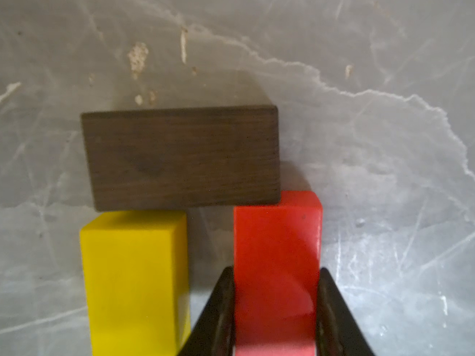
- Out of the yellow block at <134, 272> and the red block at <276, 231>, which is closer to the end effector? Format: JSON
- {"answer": "red block"}
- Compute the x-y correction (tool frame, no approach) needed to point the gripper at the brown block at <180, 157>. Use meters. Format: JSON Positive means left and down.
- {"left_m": 0.028, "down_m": -0.050}
